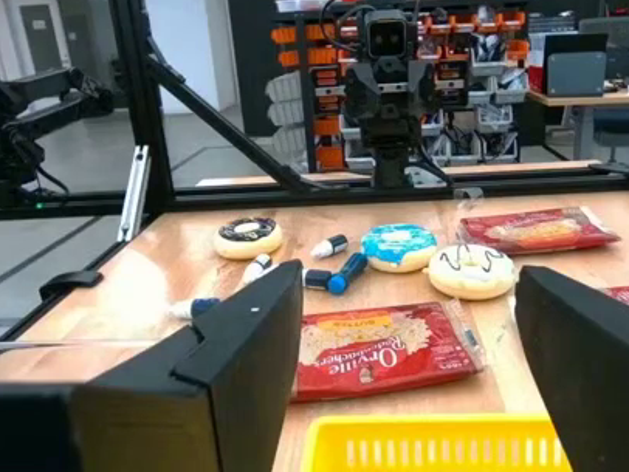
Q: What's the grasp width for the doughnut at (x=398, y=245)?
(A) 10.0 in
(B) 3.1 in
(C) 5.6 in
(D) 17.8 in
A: (B)
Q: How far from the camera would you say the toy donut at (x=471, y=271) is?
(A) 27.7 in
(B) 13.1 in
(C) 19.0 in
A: (C)
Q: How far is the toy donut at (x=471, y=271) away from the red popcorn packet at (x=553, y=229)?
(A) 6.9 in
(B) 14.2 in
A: (A)
